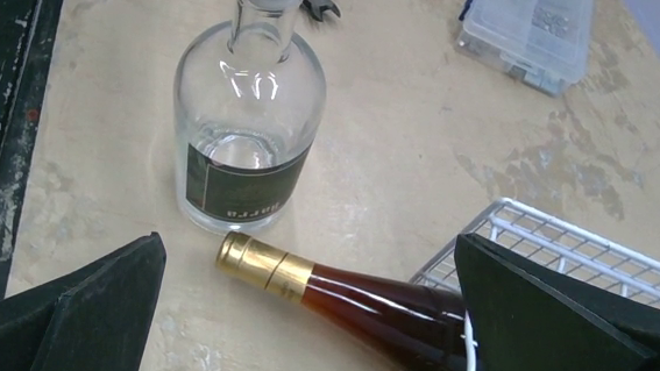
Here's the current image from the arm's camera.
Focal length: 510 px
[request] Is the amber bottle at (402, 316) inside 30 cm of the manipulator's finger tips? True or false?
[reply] true
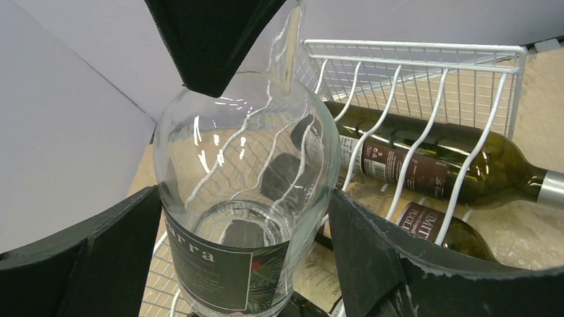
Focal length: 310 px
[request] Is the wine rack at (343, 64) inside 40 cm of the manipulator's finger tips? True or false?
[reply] true
